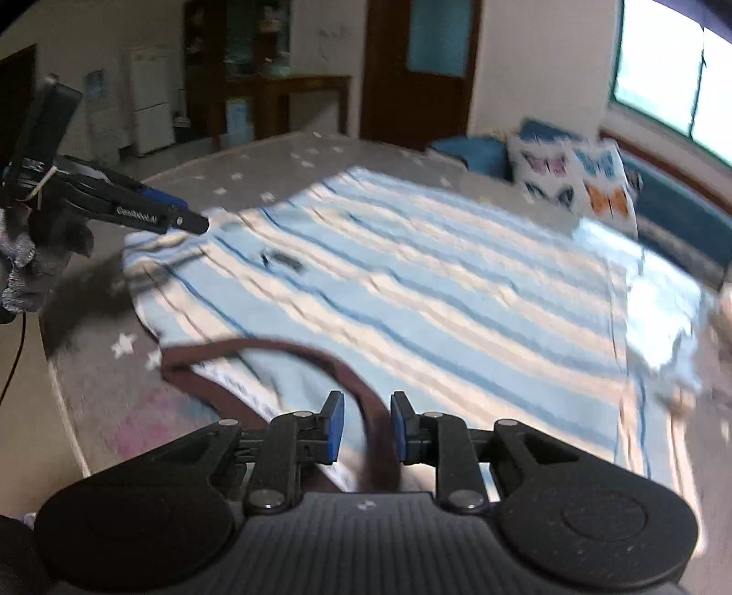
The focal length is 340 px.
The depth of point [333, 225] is 37 centimeters.
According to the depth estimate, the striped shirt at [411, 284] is 30 centimeters from the camera.
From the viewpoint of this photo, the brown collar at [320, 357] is 22 centimeters away.
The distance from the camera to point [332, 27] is 191 centimeters.
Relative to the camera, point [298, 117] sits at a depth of 261 centimeters.
